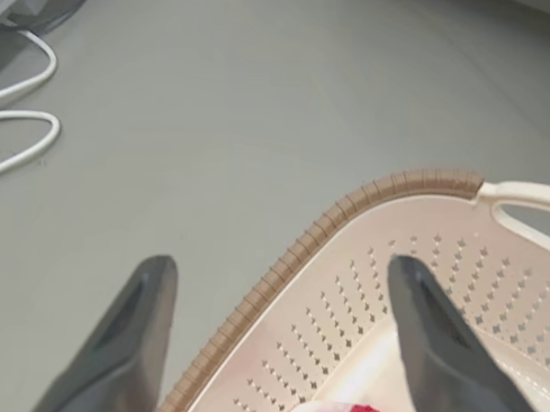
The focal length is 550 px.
From where the camera is, is the point at (432, 200) the more distant one compared to the point at (198, 243)? Reply YES or NO.
NO.
The point at (339, 236) is how far from the point at (28, 289)? Tell me briefly.
The distance is about 32.6 cm.
Is the point at (28, 289) nearer than 90 cm to the camera or not? Reply YES or NO.
YES.
Need the farther of the point at (339, 236) and the point at (75, 104) from the camera. Tell me briefly.
Probably the point at (75, 104).
How far is the point at (432, 200) from the point at (70, 129)? Tell me briefly.
Straight line: 41.1 cm.
